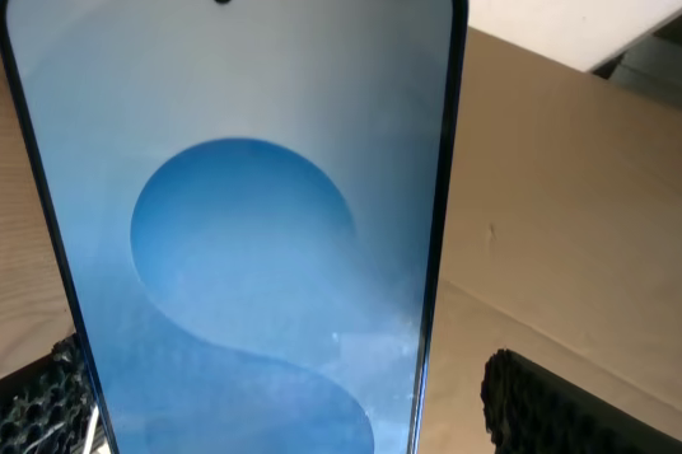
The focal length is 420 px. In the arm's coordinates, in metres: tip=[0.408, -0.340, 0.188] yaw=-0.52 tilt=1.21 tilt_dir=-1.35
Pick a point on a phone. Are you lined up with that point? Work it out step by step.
Phone: at (238, 118)
Where the gripper would land if it went straight down: (286, 371)
Gap right in the picture ~ 0.032 m (as if seen from straight overhead; perspective puts the point's pixel left of the landing spot)
Gap up in the picture ~ 0.038 m
Picture right, in the arm's axes = (cos(yaw), sin(yaw)) = (cos(-0.52), sin(-0.52)) = (0.868, -0.497)
Picture up, in the arm's axes = (-sin(yaw), cos(yaw)) = (0.497, 0.868)
Move = gap right * picture right + gap up * picture up = 0.032 * (0.868, -0.497) + 0.038 * (0.497, 0.868) = (0.047, 0.017) m
New position = tip + move = (0.408, -0.340) + (0.047, 0.017) = (0.455, -0.323) m
Distance to move = sqrt(0.047**2 + 0.017**2) = 0.050 m
Lined up (within 0.02 m)? 0.050 >= 0.02, so no
